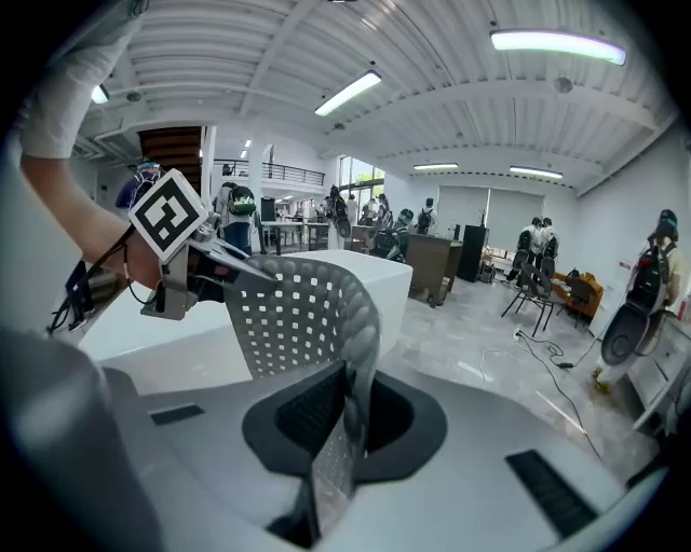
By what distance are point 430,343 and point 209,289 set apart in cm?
135.5

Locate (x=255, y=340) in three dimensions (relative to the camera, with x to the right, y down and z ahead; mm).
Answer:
(-124, 79, 191)

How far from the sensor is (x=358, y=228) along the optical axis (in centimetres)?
440.8

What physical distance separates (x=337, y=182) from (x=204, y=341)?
20.671 feet

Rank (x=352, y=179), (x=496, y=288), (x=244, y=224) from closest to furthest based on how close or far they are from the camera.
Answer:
(x=244, y=224) < (x=496, y=288) < (x=352, y=179)

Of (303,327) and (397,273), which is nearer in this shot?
(303,327)

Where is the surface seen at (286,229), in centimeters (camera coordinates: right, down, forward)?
(-126.3, -103.9, 310.3)

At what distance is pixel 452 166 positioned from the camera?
10.145 ft

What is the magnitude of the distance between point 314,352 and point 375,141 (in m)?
4.598

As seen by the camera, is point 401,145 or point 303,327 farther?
point 401,145

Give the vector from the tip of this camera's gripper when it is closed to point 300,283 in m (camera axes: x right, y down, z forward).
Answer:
(-0.054, -0.050, 0.093)

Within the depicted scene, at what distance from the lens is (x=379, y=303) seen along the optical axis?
0.784m

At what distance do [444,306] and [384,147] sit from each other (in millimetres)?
4072

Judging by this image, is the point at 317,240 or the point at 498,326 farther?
the point at 317,240

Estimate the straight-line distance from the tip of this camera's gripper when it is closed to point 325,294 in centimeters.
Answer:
8.3

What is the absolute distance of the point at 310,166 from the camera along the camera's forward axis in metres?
5.619

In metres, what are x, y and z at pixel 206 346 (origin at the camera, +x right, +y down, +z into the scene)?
(-0.411, 0.192, 0.363)

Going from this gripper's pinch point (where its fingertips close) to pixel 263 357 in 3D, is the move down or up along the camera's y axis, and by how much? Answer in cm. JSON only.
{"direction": "down", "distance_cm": 5.3}

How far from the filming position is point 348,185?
528.4 cm

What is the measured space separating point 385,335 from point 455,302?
4.742 feet

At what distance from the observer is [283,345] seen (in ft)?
0.642

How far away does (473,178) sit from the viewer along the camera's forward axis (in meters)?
3.648

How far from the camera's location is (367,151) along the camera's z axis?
376.2 cm

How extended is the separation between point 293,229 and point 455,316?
3.149m

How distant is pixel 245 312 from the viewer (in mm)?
194

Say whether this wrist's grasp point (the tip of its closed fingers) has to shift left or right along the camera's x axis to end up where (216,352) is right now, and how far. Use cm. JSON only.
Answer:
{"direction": "left", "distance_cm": 39.0}

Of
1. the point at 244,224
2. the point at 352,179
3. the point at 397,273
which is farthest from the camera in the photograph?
the point at 352,179
